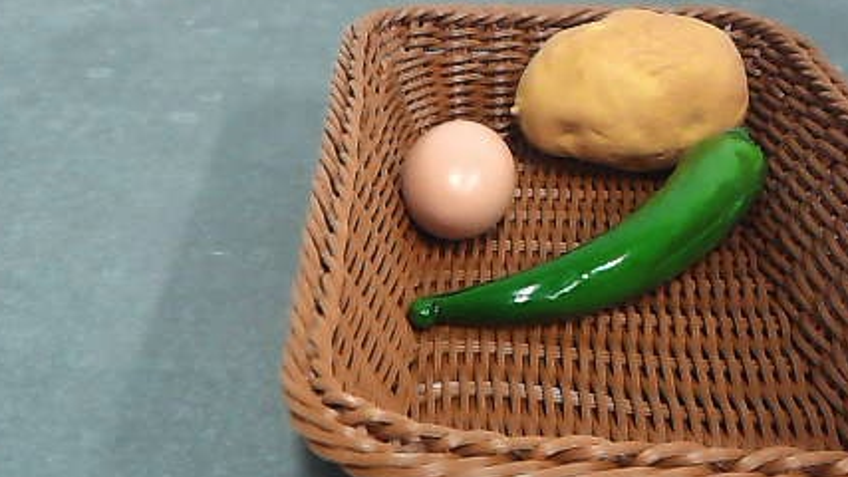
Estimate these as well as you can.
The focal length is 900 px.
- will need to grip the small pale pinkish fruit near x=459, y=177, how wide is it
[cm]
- ~4.2 centimetres
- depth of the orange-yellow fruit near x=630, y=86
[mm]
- ~353 millimetres
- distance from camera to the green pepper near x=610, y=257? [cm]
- ~30.5 centimetres
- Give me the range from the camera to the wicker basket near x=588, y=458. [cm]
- ~19.9 centimetres
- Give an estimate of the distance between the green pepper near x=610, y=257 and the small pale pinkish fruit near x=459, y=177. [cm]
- ~6.0 centimetres
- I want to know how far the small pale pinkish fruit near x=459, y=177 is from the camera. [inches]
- ~12.9 inches
